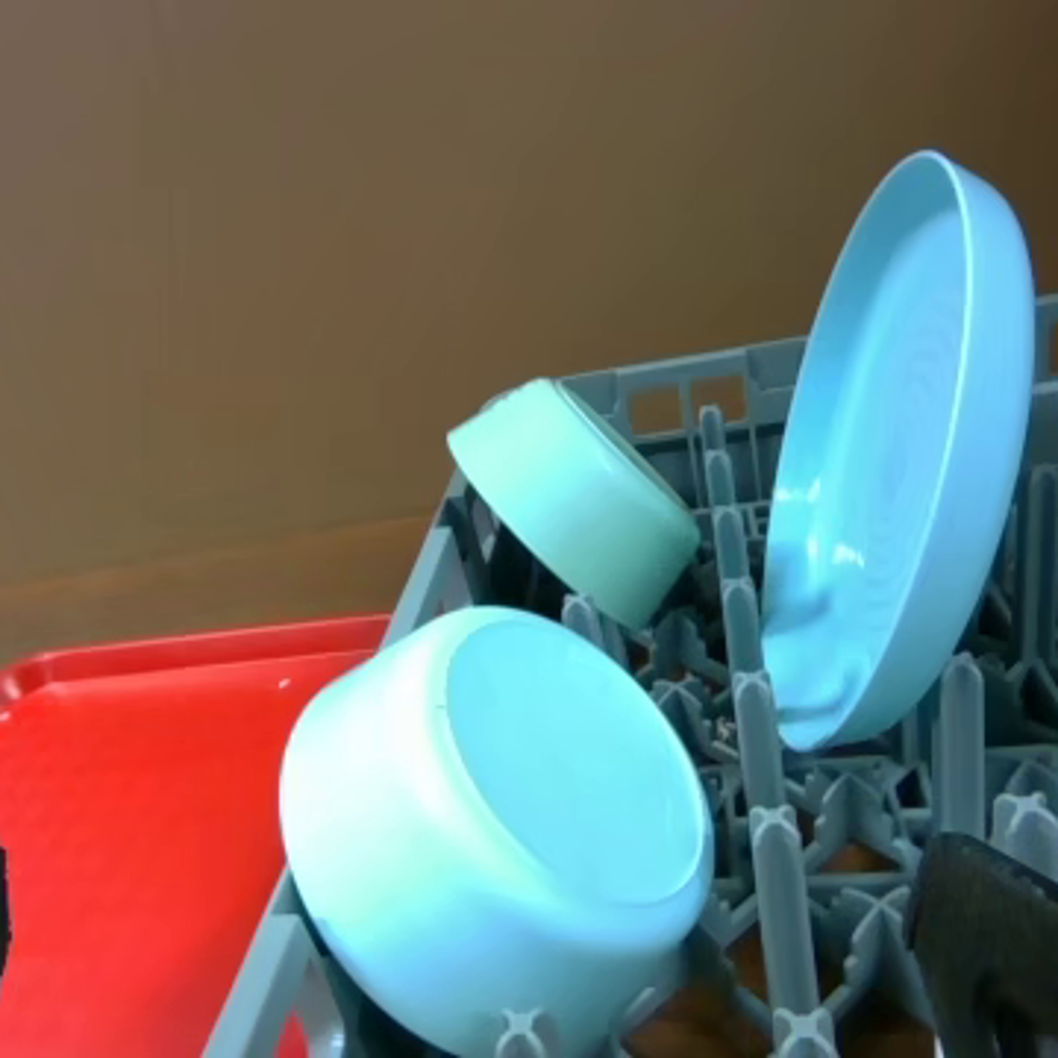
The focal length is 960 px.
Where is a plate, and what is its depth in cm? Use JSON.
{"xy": [894, 442], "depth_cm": 33.3}
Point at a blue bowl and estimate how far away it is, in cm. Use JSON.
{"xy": [512, 824], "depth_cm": 21.0}
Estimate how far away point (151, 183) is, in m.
0.581
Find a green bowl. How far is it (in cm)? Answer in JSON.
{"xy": [577, 495], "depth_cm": 35.9}
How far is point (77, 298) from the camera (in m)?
0.617
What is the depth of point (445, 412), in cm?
62.6
